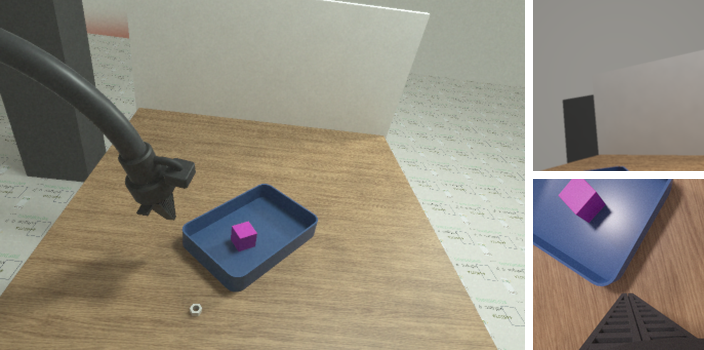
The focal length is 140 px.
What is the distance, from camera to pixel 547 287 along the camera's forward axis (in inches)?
10.18

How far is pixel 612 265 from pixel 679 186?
0.499 ft

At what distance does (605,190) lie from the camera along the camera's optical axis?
0.230 meters

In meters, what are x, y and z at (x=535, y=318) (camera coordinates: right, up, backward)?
(-0.155, -0.101, -0.264)

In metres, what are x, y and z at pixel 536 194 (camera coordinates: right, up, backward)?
(-0.151, 0.128, -0.261)

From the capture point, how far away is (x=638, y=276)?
0.220 meters

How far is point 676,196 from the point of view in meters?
0.208

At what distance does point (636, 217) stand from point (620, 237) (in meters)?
0.038

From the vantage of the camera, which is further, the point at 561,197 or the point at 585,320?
the point at 585,320

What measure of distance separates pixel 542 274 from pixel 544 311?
68mm

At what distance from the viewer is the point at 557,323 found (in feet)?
0.831

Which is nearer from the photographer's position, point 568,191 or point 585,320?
point 568,191

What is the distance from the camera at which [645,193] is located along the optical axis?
215 millimetres

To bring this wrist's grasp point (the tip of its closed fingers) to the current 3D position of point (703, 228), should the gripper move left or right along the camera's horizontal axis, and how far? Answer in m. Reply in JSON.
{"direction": "right", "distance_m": 0.111}

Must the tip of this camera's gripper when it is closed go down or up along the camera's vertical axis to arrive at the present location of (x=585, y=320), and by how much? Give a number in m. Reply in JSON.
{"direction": "down", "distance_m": 0.063}

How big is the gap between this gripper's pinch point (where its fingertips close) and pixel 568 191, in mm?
174

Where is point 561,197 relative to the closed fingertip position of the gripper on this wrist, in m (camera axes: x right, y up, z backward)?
(-0.088, 0.127, -0.083)

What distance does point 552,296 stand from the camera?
256mm

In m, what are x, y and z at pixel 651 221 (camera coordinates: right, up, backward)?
(0.045, 0.059, -0.197)

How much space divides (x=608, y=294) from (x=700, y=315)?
0.136 m

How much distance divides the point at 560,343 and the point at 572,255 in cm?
15.7

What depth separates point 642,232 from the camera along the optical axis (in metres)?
0.184

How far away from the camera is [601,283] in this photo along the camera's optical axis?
0.187m

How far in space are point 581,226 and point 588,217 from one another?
0.080 feet
